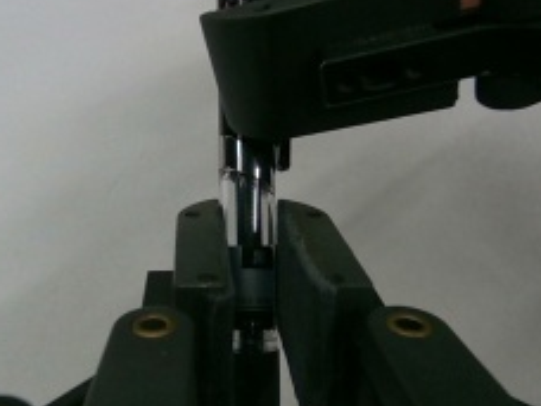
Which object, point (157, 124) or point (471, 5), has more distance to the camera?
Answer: Point (157, 124)
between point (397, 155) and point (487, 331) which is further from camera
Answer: Point (397, 155)
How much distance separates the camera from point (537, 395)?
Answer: 7.1 inches
